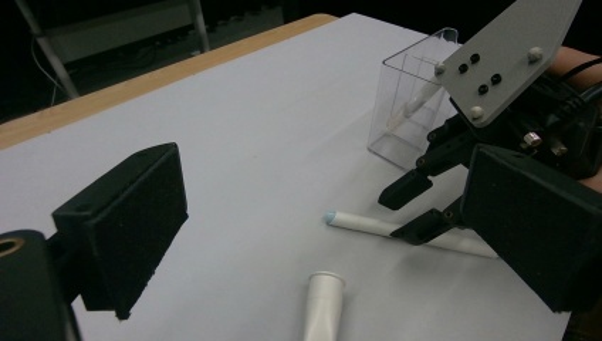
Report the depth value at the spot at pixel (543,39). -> 14.1 cm.
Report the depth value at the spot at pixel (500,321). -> 21.5 cm.
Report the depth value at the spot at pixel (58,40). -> 139.6 cm.
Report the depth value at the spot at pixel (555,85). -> 15.2 cm.
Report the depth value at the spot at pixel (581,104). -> 14.9 cm.
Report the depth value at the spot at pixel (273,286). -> 23.5 cm.
